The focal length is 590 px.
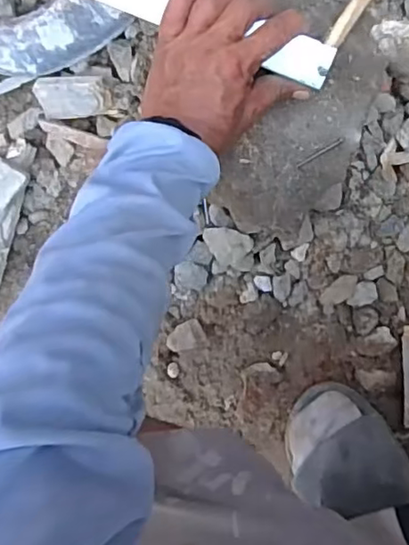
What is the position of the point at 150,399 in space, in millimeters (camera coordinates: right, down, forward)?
(-52, 123, 663)

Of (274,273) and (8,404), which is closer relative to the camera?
(8,404)

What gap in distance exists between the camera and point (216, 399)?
0.66 metres

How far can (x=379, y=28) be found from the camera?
0.33 meters

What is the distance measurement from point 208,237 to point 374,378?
0.23 m

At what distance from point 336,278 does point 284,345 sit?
89mm

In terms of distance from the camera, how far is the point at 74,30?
50.9 centimetres

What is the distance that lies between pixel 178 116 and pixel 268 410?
361 mm

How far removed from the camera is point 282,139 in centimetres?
47.7

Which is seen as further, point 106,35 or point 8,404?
point 106,35

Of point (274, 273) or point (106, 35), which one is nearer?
point (106, 35)

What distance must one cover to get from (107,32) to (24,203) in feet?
0.63

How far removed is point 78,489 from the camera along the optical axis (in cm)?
25.8

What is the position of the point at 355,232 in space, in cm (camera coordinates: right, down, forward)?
(15.1, -4.1, 57.7)

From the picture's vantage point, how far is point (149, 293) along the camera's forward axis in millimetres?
339

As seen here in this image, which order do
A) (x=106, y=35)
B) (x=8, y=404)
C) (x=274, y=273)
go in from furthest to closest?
(x=274, y=273) > (x=106, y=35) > (x=8, y=404)

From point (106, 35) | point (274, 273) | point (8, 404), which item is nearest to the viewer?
point (8, 404)

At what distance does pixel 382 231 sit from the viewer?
577mm

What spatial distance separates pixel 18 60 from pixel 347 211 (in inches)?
13.38

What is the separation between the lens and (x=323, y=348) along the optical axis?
0.63 m

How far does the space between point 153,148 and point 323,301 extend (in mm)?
290

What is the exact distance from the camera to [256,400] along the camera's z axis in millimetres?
641

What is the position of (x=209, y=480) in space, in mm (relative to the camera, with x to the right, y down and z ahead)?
(6, 119, 391)
